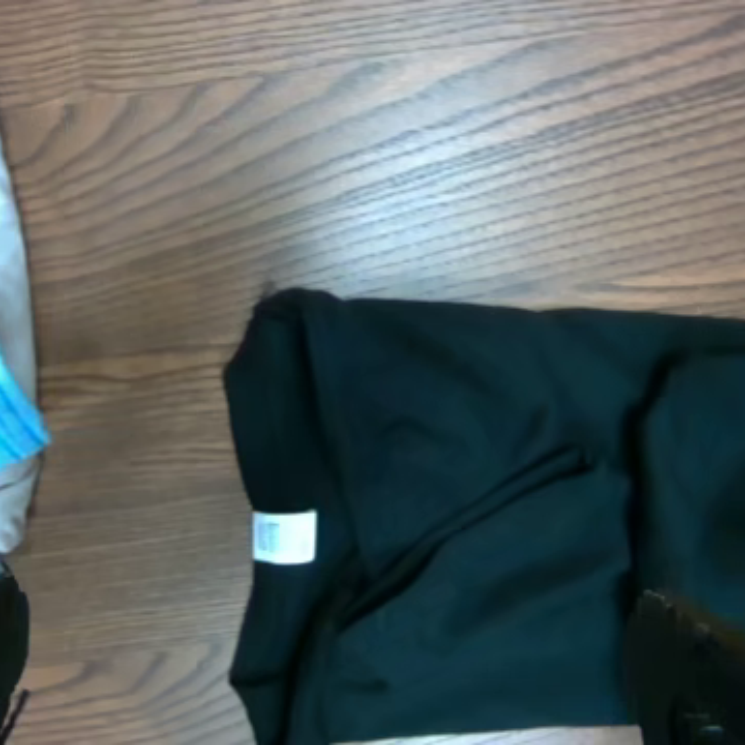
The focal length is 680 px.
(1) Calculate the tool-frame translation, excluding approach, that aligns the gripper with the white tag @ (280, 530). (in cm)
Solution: Left 2.5 cm; down 15.0 cm.
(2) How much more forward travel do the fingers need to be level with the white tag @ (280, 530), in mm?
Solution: 202 mm.
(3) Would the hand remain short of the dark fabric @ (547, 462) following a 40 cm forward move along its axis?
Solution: Nope.
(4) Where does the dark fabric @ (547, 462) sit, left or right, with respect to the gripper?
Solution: Right.
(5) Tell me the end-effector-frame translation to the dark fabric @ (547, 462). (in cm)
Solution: Right 10.9 cm; down 11.6 cm; forward 21.4 cm.
